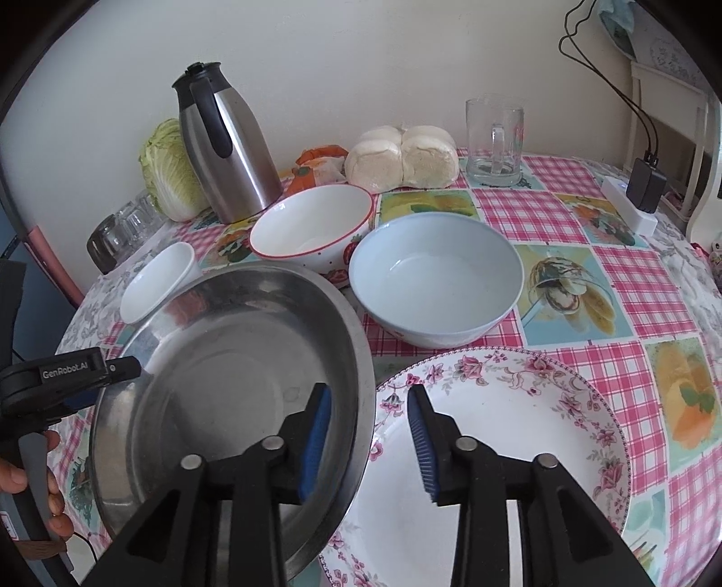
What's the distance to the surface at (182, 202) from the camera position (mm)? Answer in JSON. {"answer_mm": 403}
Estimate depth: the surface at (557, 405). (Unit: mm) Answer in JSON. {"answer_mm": 137}
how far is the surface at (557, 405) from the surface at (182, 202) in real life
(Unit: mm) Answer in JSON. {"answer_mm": 601}
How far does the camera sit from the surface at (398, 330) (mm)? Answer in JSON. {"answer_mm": 147}
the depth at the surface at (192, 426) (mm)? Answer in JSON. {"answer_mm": 157}
